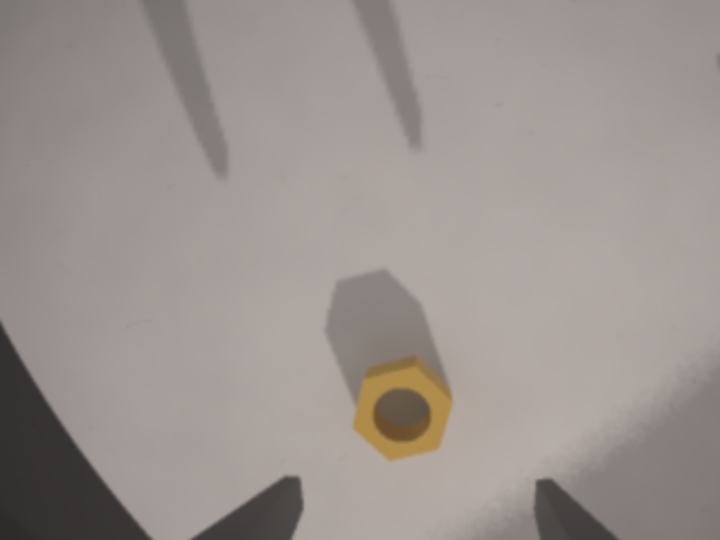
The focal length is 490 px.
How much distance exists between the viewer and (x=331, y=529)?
228 millimetres

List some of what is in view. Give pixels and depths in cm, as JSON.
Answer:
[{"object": "nut", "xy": [392, 433], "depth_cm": 20.8}]

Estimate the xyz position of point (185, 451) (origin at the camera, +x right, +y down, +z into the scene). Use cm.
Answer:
(-9.3, 9.1, 23.5)

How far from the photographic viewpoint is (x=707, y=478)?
20.1 centimetres

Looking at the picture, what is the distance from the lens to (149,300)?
0.760ft

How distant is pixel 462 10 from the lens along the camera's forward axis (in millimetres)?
205

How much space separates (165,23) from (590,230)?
9.19 inches

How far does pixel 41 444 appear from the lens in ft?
3.459

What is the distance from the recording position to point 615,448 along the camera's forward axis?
0.207 metres

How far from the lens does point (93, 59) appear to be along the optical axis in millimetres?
229

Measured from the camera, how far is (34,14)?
23.4 centimetres

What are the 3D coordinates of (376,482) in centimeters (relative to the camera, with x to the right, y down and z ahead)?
(0.6, 10.2, 22.3)
